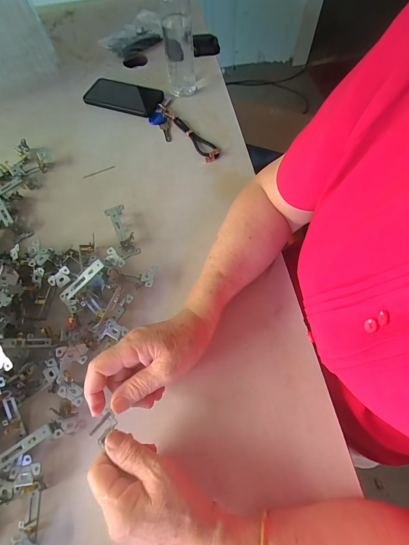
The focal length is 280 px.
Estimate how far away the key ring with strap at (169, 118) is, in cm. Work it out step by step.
Edge pixels: (157, 105), (211, 162)
True size ≈ 15.5 cm
Size in pixels = √((211 - 157)² + (162 - 105)²) = 79 px
Distance = focal length · true size / size in pixels = 280 · 15.5 / 79 = 54.9 cm
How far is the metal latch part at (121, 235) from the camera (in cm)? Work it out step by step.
Edge pixels: (112, 207), (132, 256)
True size ≈ 8.6 cm
Size in pixels = √((132 - 112)² + (256 - 207)²) = 53 px
Distance = focal length · true size / size in pixels = 280 · 8.6 / 53 = 45.4 cm
